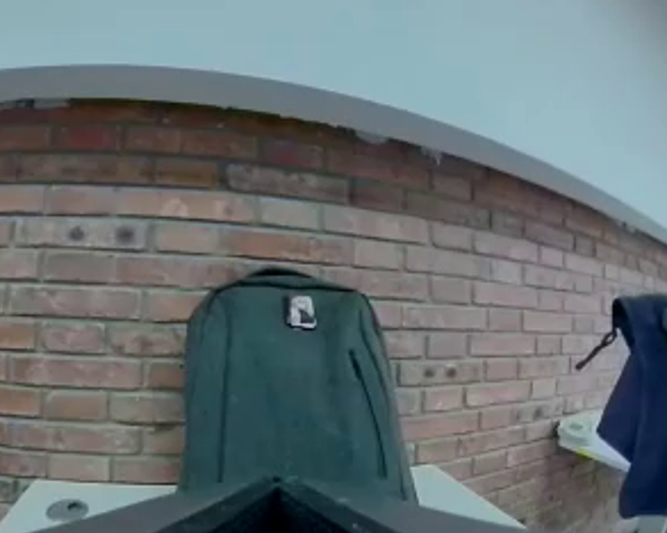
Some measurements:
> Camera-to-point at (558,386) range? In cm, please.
86.7 cm.
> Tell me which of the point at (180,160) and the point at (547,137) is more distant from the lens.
The more distant is the point at (547,137).
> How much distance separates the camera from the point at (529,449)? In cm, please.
That's 81.0 cm.
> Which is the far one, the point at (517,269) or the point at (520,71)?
The farther one is the point at (517,269).
